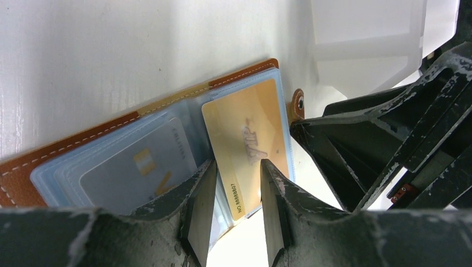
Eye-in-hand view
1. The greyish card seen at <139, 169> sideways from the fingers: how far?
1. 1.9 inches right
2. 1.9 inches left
2
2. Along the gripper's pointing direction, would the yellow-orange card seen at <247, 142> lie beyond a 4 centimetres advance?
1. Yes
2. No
2
